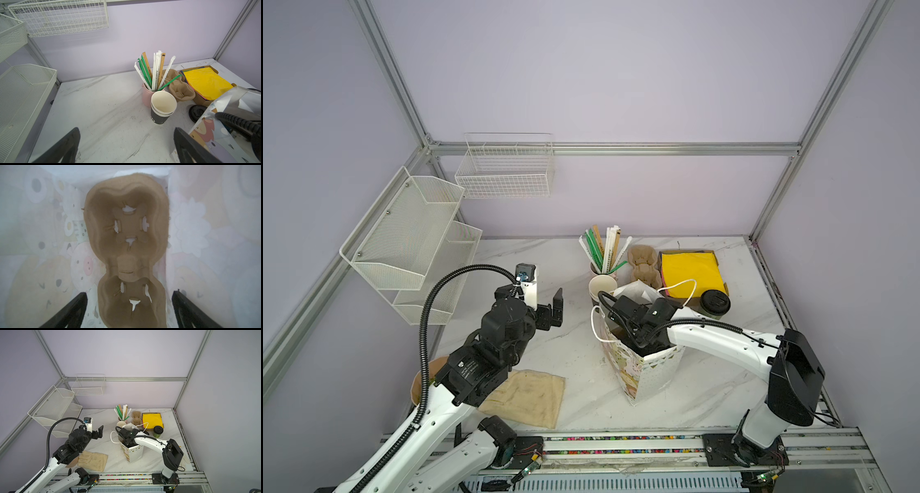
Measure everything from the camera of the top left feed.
Q: Range to the bag at x=213, y=136?
1) 335 millimetres 2) 156 millimetres
A: 2
Q: Can you tell me which is farther away, the loose black lid at x=196, y=113 or the surface at x=197, y=20?
1) the loose black lid at x=196, y=113 2) the surface at x=197, y=20
A: 2
Q: How far away does the surface at x=215, y=148 sit from the point where this was shot?
1) 539 millimetres 2) 155 millimetres 3) 289 millimetres
A: 2
Q: How much farther from the camera is the surface at x=165, y=10 than the surface at x=177, y=134?
1) 246 millimetres 2) 601 millimetres 3) 940 millimetres 4) 385 millimetres
A: 4
Q: Judging by depth only, is the surface at x=211, y=130 nearer to the viewer than the surface at x=145, y=86?
1) No 2) Yes
A: 2
Q: Give me the range from the camera to the surface at x=198, y=57.
1) 416 millimetres 2) 745 millimetres
A: 2
